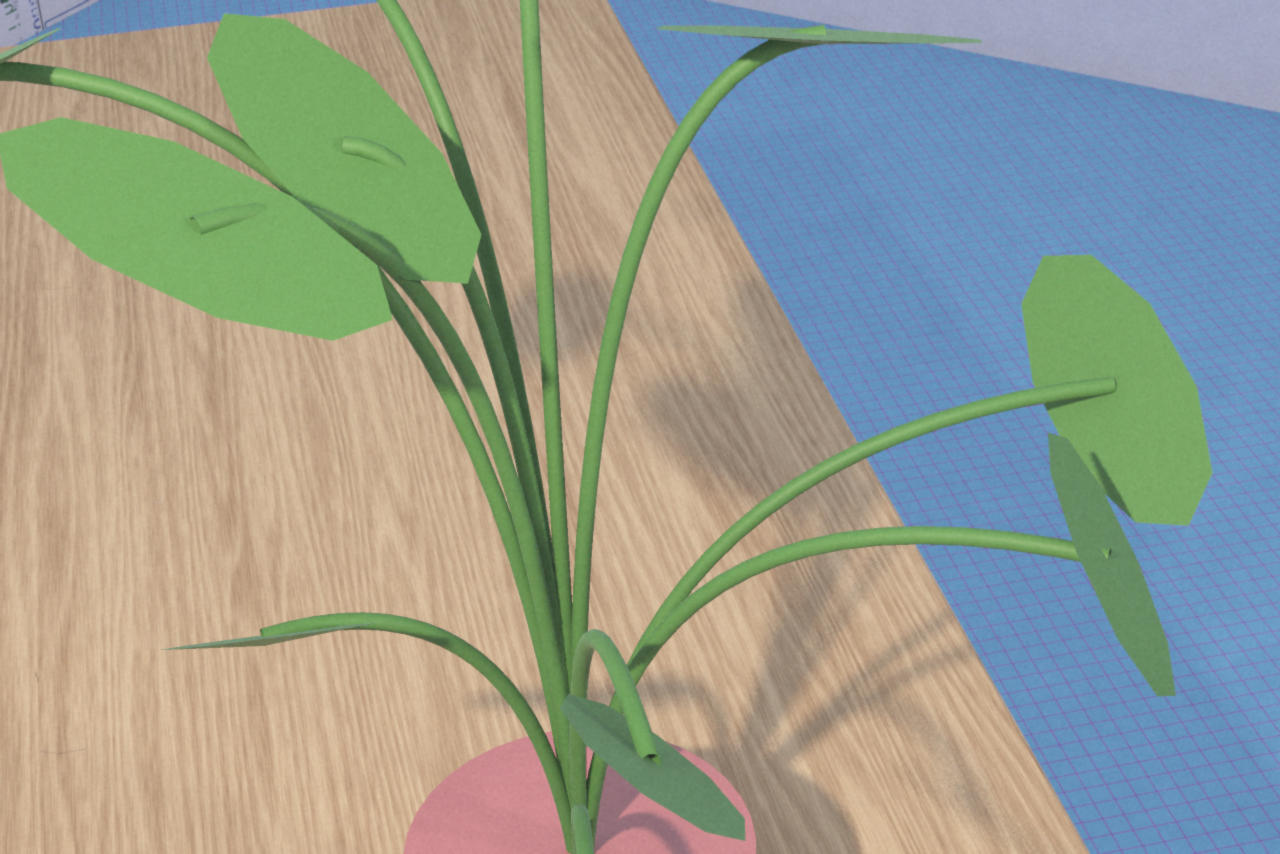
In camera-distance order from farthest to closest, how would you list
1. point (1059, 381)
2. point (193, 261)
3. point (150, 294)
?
point (150, 294)
point (1059, 381)
point (193, 261)

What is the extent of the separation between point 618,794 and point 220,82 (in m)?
0.23

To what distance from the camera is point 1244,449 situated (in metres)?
2.17

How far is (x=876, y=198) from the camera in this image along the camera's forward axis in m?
2.63

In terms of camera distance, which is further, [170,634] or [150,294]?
[150,294]

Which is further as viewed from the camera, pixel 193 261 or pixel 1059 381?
pixel 1059 381

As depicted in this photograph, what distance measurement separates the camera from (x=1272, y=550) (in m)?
2.03

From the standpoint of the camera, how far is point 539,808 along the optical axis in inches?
22.67

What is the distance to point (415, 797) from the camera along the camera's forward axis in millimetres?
699

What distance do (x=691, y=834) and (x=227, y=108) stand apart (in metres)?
0.67

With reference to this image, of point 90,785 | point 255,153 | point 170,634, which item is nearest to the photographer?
point 255,153

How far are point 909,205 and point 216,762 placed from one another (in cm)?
198.6

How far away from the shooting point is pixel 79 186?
403 millimetres

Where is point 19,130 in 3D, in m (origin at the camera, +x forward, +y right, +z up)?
(0.407, -0.115, 0.055)

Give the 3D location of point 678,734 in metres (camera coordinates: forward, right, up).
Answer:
(0.720, 0.013, -0.101)

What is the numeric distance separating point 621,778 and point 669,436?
11.69 inches

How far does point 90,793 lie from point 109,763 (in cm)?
1.4

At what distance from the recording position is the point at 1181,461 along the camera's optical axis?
1.611 ft

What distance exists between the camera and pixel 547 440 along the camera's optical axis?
19.62 inches

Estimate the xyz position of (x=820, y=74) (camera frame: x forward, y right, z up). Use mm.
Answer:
(2929, 241, 471)

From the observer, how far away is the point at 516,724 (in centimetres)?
72.7

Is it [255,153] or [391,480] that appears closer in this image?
[255,153]

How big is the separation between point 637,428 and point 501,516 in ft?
1.21
